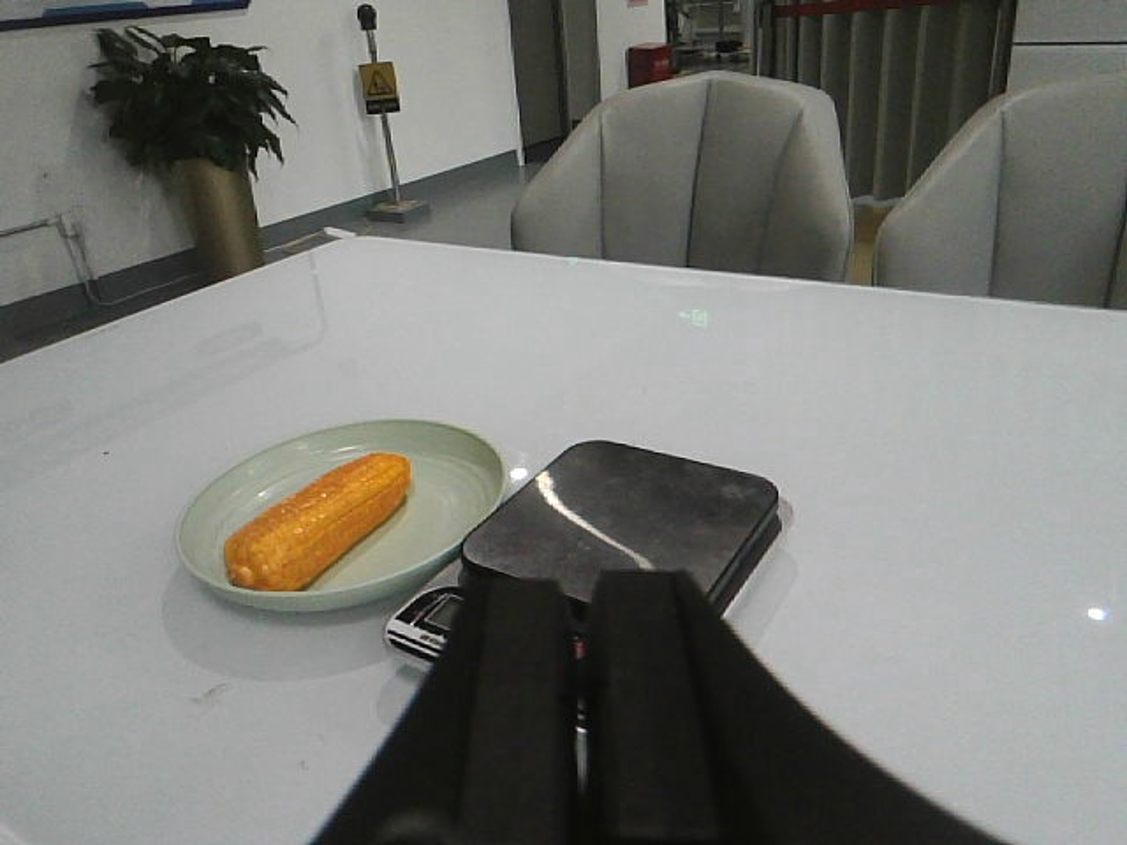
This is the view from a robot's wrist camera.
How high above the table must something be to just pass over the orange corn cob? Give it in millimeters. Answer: 46 millimetres
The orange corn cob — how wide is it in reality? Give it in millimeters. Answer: 43 millimetres
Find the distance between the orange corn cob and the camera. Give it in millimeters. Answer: 467 millimetres
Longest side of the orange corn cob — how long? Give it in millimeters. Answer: 128 millimetres
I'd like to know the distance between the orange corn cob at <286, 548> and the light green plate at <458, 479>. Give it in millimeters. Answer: 136 millimetres
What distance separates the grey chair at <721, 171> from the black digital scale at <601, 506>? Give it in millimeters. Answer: 851 millimetres
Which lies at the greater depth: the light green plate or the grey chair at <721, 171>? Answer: the grey chair
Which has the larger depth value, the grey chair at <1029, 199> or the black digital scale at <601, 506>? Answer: the grey chair
